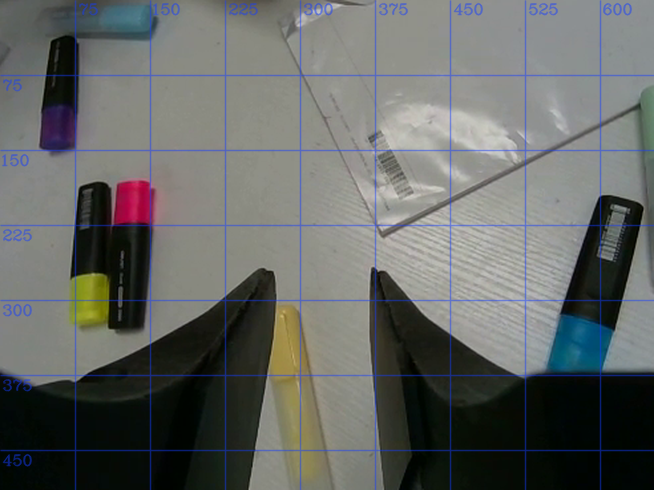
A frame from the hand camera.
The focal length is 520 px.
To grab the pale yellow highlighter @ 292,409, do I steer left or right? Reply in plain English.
Hmm, left.
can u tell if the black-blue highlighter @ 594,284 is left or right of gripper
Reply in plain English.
For the black-blue highlighter @ 594,284, it's right.
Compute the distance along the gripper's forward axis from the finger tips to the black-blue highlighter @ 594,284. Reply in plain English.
I'd say 6.9 centimetres.
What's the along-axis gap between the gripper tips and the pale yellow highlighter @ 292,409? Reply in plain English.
Approximately 2.5 centimetres.
